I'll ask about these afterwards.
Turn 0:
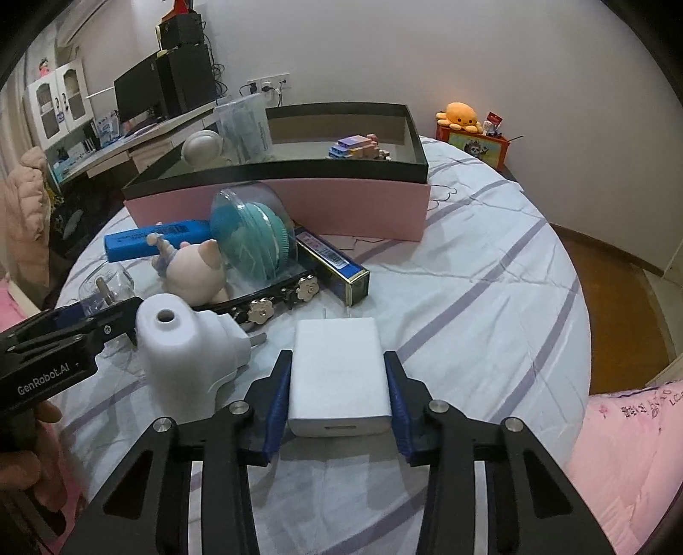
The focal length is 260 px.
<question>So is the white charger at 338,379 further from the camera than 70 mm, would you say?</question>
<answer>Yes.</answer>
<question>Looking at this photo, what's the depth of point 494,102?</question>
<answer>Roughly 841 mm.</answer>
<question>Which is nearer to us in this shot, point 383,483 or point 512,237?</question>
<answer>Point 383,483.</answer>
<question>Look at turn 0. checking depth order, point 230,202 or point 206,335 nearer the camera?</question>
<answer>Point 206,335.</answer>
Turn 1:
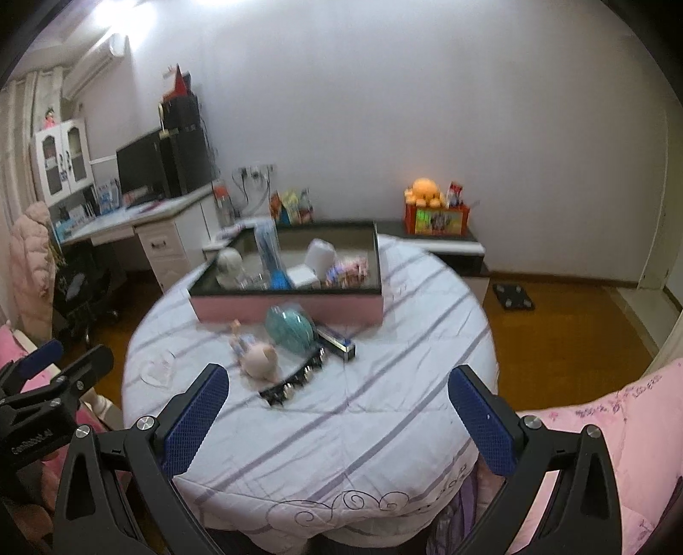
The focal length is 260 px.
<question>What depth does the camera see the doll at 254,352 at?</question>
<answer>Roughly 273 mm.</answer>
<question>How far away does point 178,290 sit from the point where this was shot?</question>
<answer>Roughly 441 mm.</answer>
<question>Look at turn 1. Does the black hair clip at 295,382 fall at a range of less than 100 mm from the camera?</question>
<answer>No.</answer>
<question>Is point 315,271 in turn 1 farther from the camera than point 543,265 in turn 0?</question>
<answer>Yes.</answer>
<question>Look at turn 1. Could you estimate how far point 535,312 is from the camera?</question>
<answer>Roughly 1291 mm.</answer>
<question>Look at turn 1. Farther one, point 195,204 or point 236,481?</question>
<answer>Point 195,204.</answer>
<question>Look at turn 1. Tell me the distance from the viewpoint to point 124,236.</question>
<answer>Roughly 1085 mm.</answer>
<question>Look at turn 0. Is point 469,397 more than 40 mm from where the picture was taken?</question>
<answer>Yes.</answer>
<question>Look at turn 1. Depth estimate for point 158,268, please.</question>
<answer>Roughly 1201 mm.</answer>
